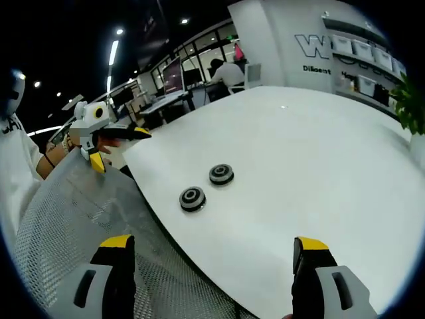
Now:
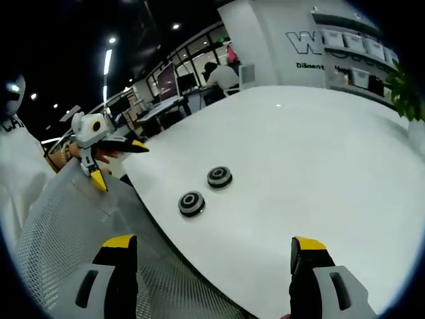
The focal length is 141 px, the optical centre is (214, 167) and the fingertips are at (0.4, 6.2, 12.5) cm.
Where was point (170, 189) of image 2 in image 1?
[171, 184]
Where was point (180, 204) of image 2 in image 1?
[182, 199]
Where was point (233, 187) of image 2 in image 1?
[235, 185]
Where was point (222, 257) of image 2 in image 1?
[221, 257]
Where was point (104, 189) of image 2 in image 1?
[103, 173]
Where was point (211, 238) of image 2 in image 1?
[211, 237]
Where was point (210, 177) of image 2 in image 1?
[212, 174]
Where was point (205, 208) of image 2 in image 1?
[206, 204]
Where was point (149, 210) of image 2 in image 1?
[149, 203]
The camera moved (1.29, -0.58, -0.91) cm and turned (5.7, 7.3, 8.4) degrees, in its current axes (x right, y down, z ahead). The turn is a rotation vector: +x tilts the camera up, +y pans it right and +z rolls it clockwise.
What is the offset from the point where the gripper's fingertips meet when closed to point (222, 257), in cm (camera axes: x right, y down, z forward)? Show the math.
Same point in image 1: (221, 257)
Lens distortion: too large to triangulate
Depth by eye: about 15.0 cm
Right of the camera: about 1.0 cm
Down from the camera: about 11.2 cm
From the fingertips = (right, down, depth) - fingertips = (1.0, 11.2, 15.0) - (0.4, 6.2, 12.5) = (0.6, 5.0, 2.5) cm
Would the fingertips close on that exact spot? no
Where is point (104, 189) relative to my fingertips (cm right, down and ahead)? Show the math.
Same point in image 1: (103, 173)
Lens distortion: too large to triangulate
Depth by eye: about 18.2 cm
Right of the camera: about -18.5 cm
Down from the camera: about 3.7 cm
From the fingertips = (right, down, depth) - fingertips = (-18.5, 3.7, 18.2) - (0.4, 6.2, 12.5) = (-18.9, -2.5, 5.7) cm
Would the fingertips close on that exact spot? no
